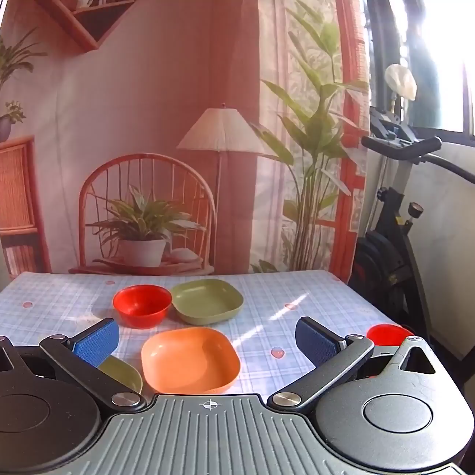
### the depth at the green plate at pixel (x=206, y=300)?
610 mm

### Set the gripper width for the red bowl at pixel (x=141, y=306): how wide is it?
112 mm

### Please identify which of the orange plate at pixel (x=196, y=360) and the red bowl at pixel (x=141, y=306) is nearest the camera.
the orange plate

